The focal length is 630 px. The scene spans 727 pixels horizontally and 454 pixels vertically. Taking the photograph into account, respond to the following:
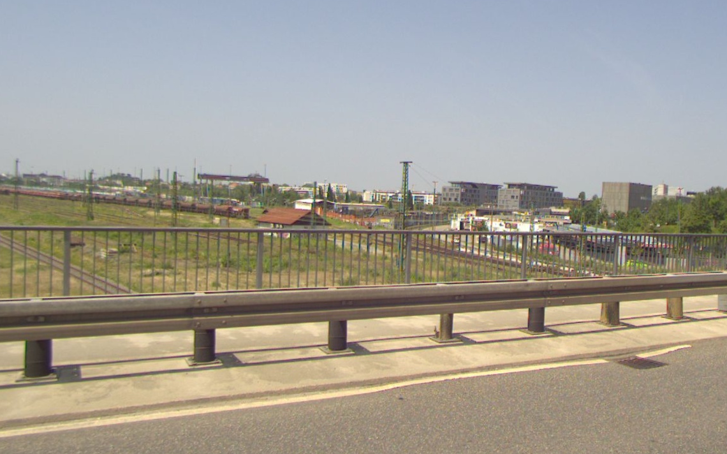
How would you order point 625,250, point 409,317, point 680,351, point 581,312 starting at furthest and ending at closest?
point 625,250, point 581,312, point 409,317, point 680,351

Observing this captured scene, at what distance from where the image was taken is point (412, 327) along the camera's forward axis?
7.43 metres

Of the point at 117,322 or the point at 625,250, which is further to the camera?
the point at 625,250

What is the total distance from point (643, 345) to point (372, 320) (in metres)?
3.26

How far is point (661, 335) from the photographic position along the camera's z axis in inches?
303

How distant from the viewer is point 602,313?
8.15 meters

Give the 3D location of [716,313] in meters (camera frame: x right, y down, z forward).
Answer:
(5.24, 1.24, 8.91)

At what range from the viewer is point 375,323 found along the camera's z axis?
7541 mm

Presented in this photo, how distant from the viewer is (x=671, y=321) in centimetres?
832

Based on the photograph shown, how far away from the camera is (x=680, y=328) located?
314 inches

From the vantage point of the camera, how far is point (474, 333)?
7.20 metres

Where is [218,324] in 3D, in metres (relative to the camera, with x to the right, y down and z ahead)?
(-1.27, 0.83, 5.72)

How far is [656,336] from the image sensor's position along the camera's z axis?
757 centimetres

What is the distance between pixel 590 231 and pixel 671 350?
16.5ft

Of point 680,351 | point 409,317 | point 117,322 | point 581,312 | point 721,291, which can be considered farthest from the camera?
point 721,291

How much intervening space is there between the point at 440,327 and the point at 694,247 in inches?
353

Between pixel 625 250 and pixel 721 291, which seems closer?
pixel 721 291

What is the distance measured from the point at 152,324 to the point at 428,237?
5506 mm

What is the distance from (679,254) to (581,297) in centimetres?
684

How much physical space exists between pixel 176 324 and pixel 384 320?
9.36ft

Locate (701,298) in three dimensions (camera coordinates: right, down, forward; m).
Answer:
(5.73, 1.16, 10.20)

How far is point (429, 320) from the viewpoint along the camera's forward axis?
7.80 m

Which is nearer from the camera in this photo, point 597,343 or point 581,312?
point 597,343
